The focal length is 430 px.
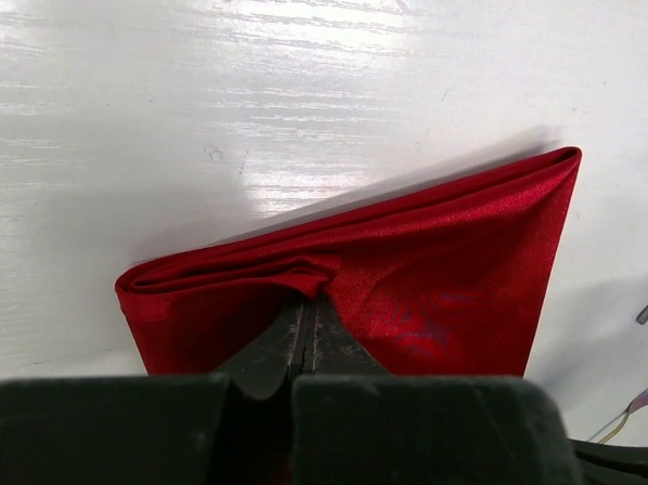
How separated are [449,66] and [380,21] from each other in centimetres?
2.9

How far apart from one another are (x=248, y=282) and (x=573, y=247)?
172mm

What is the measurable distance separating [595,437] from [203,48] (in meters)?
0.440

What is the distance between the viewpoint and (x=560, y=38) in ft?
0.488

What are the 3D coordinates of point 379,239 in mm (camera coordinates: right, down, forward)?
(20, -1, 151)

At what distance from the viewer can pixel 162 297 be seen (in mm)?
126

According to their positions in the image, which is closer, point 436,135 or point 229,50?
point 229,50

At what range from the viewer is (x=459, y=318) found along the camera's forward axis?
19.6 centimetres

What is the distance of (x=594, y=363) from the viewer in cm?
29.2

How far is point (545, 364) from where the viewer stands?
0.261m

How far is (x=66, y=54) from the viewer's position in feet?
0.311

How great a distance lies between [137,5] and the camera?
96 mm

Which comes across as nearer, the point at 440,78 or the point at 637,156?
the point at 440,78

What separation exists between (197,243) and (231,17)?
0.062m

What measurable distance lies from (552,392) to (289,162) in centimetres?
26.2

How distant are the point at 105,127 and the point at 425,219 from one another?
0.105 meters

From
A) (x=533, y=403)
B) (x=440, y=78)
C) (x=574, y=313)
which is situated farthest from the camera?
(x=574, y=313)

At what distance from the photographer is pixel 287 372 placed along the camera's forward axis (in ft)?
0.255

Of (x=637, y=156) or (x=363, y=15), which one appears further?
(x=637, y=156)

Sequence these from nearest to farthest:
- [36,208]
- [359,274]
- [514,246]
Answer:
[36,208]
[359,274]
[514,246]

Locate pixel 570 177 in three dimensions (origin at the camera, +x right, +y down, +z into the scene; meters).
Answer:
(0.101, -0.027, 0.172)

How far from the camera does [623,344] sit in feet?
0.974

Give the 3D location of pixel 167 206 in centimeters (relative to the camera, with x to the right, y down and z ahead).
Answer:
(-4.4, -1.0, 12.0)
